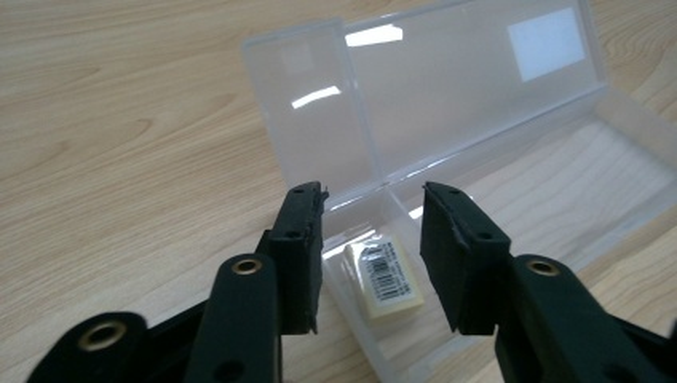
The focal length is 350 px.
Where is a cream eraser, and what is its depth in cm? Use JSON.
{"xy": [384, 283], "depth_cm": 14.3}
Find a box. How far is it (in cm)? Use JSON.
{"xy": [452, 93], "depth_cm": 17.3}
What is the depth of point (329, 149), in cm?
14.7
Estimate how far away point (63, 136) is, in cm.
18.7
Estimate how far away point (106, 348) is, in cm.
5.3
